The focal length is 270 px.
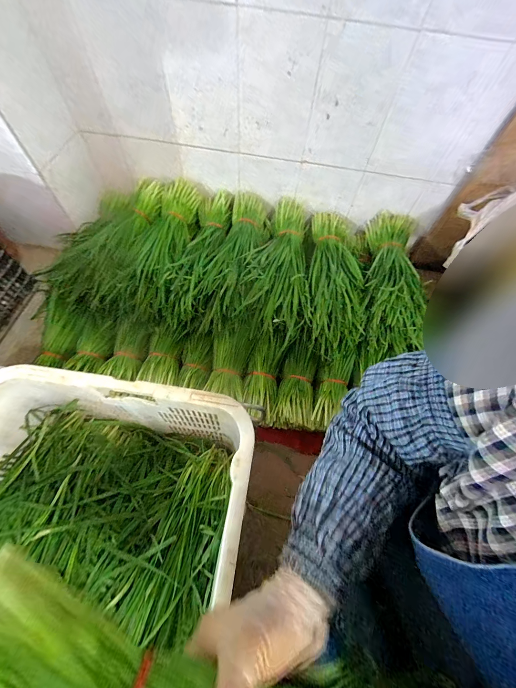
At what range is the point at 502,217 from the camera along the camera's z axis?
667 mm

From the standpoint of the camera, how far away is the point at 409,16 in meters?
0.594

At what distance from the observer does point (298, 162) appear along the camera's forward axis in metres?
0.878

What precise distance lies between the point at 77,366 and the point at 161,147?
2.499ft

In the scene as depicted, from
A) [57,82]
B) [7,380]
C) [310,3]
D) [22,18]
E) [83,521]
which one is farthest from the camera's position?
[57,82]

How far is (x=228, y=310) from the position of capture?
2.638 feet

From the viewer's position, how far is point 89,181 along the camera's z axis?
0.916 m

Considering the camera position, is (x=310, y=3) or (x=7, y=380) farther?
(x=310, y=3)

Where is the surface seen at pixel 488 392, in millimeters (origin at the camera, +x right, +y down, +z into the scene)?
(152, 32, 179)

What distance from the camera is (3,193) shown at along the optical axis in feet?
2.840

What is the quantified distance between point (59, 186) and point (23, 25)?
34.3cm

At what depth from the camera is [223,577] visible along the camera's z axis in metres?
0.346

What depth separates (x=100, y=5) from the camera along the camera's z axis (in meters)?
0.628

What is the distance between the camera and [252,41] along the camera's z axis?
0.646 meters

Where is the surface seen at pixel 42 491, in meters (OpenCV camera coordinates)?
(-0.397, 0.272, 0.501)

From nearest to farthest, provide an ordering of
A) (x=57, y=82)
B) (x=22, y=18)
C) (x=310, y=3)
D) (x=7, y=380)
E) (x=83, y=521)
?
(x=7, y=380) < (x=83, y=521) < (x=310, y=3) < (x=22, y=18) < (x=57, y=82)

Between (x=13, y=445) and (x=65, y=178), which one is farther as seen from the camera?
(x=65, y=178)

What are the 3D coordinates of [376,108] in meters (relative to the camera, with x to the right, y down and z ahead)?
(0.319, -0.636, 0.734)

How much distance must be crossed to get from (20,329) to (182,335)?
1.834 ft

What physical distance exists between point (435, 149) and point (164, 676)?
115.2cm

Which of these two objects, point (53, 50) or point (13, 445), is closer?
point (13, 445)

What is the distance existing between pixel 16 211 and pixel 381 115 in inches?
46.42

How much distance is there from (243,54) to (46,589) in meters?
1.011
